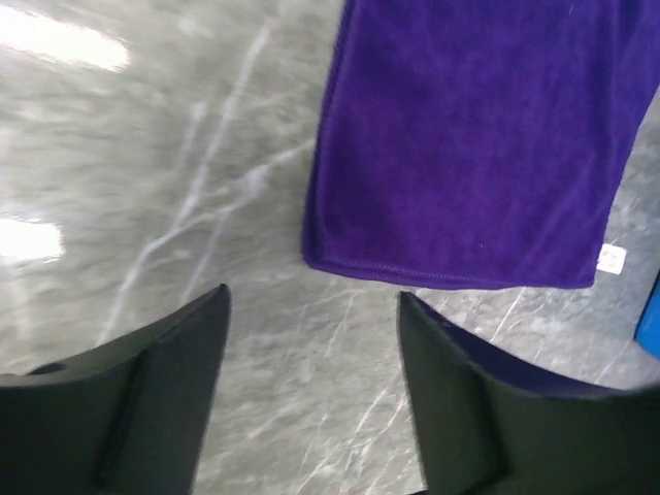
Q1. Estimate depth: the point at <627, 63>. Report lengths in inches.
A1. 12.3 inches

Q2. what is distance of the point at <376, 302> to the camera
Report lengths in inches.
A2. 11.1 inches

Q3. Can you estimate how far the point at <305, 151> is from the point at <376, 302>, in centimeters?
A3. 11.7 centimeters

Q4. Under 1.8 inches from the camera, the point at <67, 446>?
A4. nope

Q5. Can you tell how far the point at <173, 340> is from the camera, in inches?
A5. 3.8 inches

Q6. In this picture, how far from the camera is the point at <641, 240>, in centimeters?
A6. 41.5 centimeters

